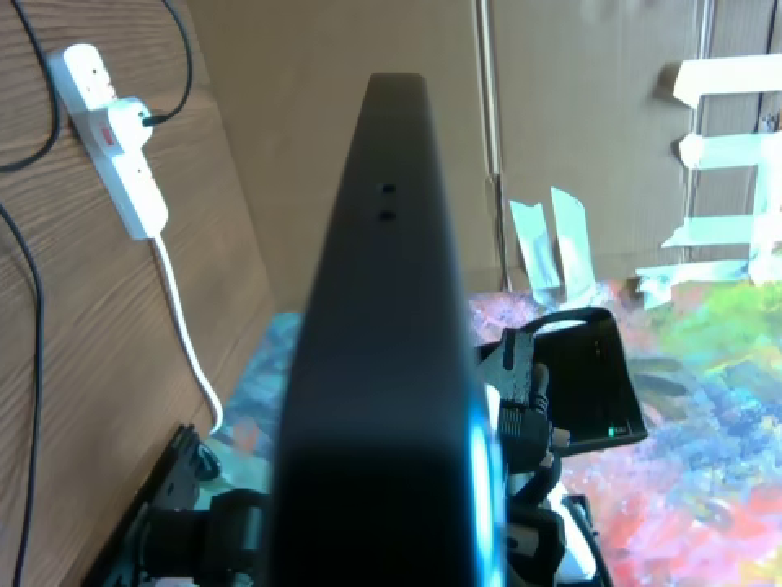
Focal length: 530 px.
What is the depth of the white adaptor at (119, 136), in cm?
55.6
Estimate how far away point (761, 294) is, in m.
0.933
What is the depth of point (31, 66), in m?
0.490
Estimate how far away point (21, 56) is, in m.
0.480
